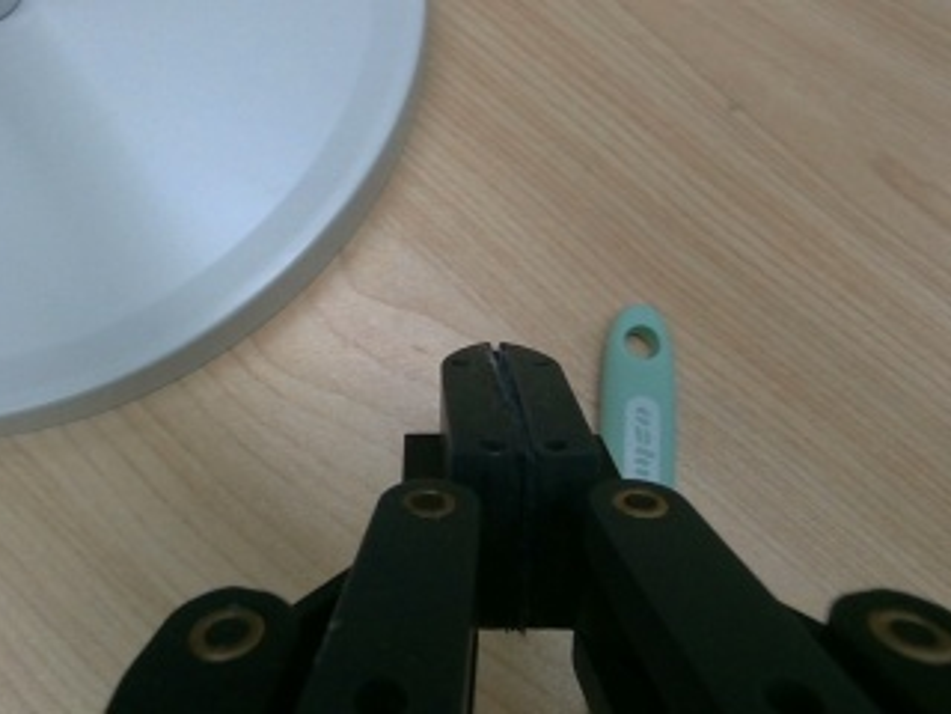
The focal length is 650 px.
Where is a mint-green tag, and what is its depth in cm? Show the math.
Location: (637, 397)
Opposite edges: (601, 395), (673, 395)
Size in the image = 673 - 601 = 72 px
Real size ≈ 1.5 cm
Depth = focal length × real size / size in the image = 650 × 1.5 / 72 = 13.5 cm
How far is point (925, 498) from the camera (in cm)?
13.1
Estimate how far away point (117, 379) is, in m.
0.13
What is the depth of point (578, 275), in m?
0.14
